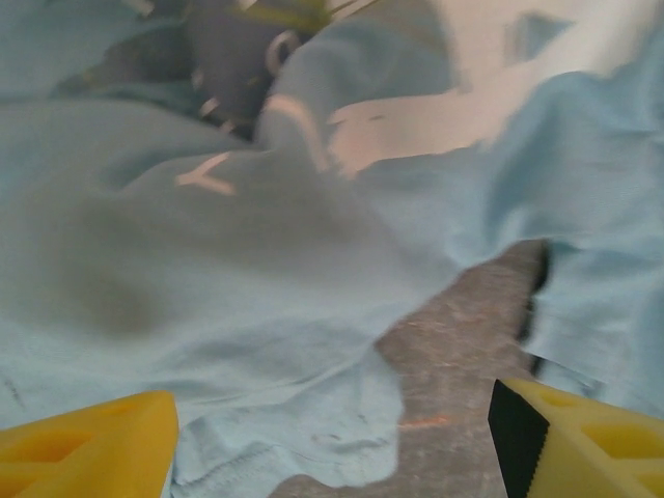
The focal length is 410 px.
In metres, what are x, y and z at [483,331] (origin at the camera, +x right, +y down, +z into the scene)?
(0.078, 0.040, 0.201)

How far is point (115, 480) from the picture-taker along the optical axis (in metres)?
0.070

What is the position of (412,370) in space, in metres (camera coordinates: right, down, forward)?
(0.041, 0.058, 0.195)

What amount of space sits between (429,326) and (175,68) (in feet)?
0.485

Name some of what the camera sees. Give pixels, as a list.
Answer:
- shirt [209,292]

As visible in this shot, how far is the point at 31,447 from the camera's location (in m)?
0.067

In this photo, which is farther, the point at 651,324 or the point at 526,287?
the point at 651,324

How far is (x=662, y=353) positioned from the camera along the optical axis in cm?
24.3

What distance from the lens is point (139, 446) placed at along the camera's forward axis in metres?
0.077

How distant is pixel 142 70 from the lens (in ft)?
0.431

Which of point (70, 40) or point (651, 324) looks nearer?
point (70, 40)

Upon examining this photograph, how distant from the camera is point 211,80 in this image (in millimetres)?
130

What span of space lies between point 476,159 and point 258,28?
9.3 centimetres

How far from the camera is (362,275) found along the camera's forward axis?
0.469ft

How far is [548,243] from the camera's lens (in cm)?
19.6

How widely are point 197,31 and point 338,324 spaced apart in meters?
0.108

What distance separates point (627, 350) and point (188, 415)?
238mm

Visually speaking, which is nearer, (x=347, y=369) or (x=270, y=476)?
(x=347, y=369)
